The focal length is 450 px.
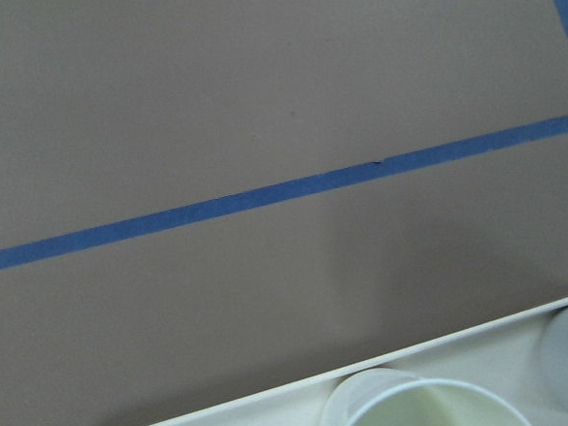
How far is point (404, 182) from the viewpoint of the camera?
241 millimetres

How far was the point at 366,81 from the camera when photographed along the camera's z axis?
25.2cm

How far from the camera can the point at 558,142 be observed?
0.810 ft

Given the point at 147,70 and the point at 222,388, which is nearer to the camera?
the point at 222,388

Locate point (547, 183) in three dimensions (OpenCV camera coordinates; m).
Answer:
(0.143, -0.016, 0.242)

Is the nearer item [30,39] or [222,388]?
[222,388]

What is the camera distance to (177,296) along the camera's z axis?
0.753 feet

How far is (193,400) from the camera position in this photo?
220 millimetres

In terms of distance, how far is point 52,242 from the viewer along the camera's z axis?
23.3 centimetres

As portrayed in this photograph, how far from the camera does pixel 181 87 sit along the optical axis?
249 millimetres

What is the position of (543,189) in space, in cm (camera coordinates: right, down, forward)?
(14.0, -1.3, 24.2)

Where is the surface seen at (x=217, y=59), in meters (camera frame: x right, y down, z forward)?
(-0.037, -0.085, 0.253)

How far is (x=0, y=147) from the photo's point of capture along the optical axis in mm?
242

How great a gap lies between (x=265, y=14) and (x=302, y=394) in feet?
0.68

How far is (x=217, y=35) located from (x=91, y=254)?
13.8cm

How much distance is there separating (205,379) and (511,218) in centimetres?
17.9

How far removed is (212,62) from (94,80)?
0.212 feet

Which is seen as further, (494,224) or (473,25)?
(473,25)

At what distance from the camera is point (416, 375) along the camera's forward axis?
221 millimetres

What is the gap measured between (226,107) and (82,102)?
0.08 meters

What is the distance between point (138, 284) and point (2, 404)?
3.34 inches
